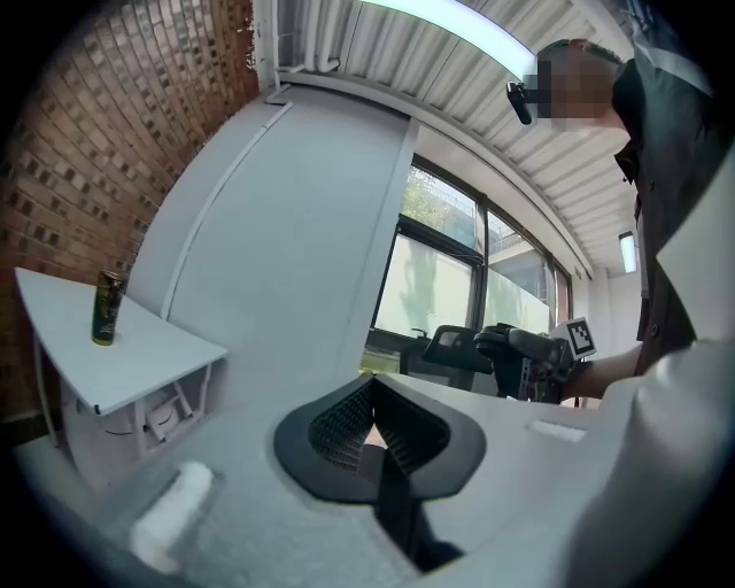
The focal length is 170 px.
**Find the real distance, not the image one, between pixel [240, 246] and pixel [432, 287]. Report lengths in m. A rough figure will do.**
About 1.2 meters

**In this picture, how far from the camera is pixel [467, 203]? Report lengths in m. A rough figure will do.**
About 1.6 meters

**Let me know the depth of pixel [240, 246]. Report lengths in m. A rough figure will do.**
About 0.7 meters

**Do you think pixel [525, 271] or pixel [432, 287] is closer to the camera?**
Pixel [432, 287]

